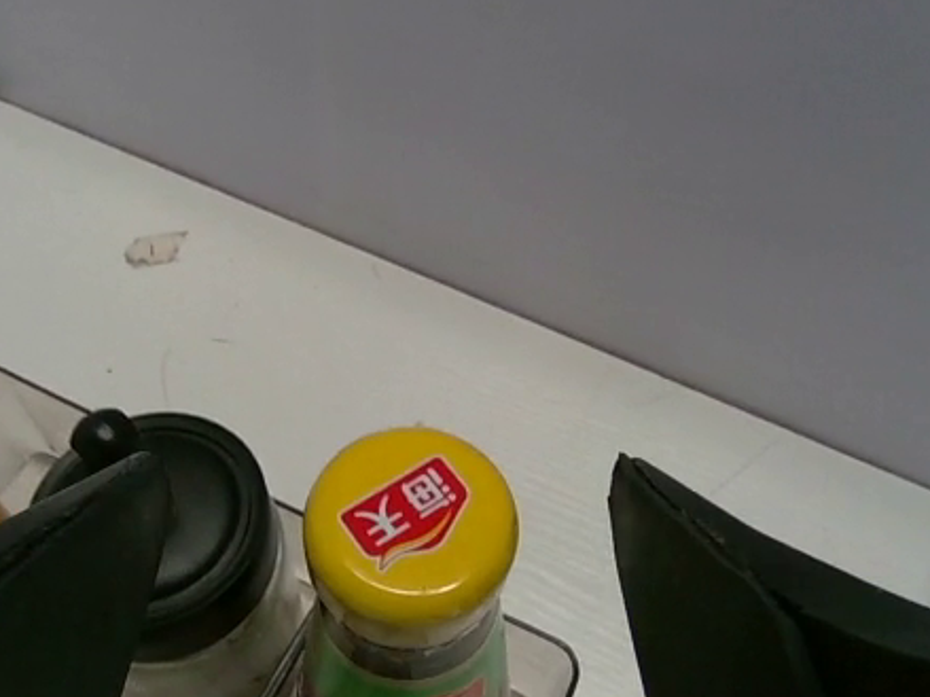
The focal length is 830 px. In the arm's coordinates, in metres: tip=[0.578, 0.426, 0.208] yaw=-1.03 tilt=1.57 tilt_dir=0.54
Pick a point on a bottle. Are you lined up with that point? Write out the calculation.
Bottle: at (409, 515)
Where the gripper would land if it went straight down: (387, 477)
Offset right in the picture ≈ 0.004 m
Offset up in the picture ≈ -0.019 m
Picture right, in the arm's axes = (cos(yaw), sin(yaw)) = (cos(-1.03), sin(-1.03)) = (0.515, -0.857)
Picture up, in the arm's axes = (-sin(yaw), cos(yaw)) = (0.857, 0.515)
Move = offset right × picture right + offset up × picture up = 0.004 × (0.515, -0.857) + (-0.019) × (0.857, 0.515) = (-0.014, -0.013) m
Goal = tip + move = (0.578, 0.426) + (-0.014, -0.013) = (0.564, 0.413) m
Distance to move = √((-0.014)² + (-0.013)²) = 0.019 m
Lined up (within 0.02 m)? 0.019 < 0.02, so yes
